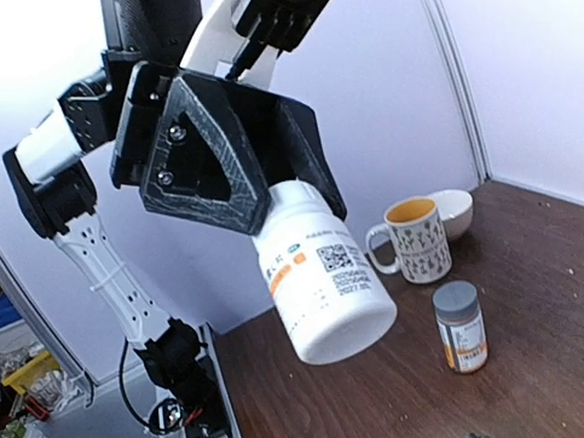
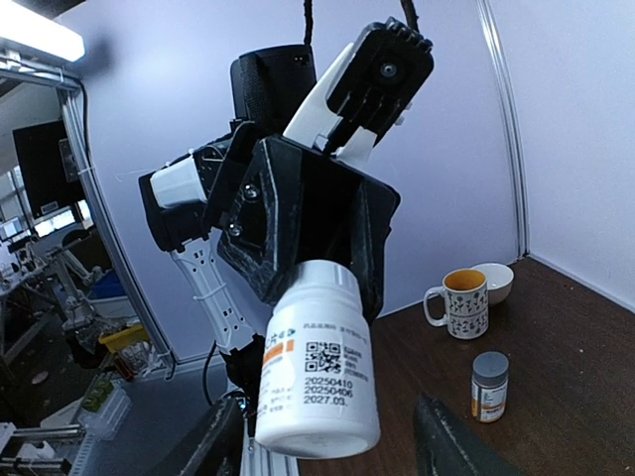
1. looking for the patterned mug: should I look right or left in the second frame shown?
Right
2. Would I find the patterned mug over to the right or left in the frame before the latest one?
Right
